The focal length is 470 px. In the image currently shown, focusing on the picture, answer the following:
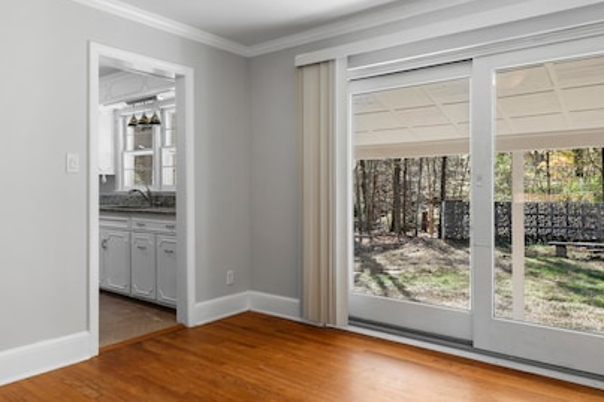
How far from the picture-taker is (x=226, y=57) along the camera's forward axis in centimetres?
433

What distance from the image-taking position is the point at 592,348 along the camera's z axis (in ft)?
9.95

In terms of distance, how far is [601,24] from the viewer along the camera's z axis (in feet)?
9.63

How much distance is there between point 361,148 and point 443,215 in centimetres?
88

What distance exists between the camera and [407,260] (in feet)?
12.7

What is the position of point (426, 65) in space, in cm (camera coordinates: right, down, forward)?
(94, -104, 363)

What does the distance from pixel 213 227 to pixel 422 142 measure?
6.41ft

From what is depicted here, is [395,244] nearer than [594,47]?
No

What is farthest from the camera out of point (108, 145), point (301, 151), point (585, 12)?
point (108, 145)

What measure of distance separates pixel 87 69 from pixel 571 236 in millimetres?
3444

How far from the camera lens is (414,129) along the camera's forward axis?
12.3ft

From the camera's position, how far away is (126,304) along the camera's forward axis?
466 centimetres

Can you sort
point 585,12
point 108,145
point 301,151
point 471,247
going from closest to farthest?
point 585,12 → point 471,247 → point 301,151 → point 108,145

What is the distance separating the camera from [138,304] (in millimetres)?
4673

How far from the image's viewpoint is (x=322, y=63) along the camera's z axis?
3947 mm

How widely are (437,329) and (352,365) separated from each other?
0.82m

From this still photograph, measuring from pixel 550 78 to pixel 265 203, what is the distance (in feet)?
8.19

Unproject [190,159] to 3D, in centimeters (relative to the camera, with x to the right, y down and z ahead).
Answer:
(-98, -37, 400)

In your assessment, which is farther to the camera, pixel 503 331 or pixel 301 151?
pixel 301 151

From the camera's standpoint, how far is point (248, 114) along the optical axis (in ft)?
15.0

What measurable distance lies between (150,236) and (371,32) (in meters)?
2.80

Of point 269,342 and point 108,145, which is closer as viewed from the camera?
point 269,342

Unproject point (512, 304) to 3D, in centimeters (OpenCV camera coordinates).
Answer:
(141, 69, 335)
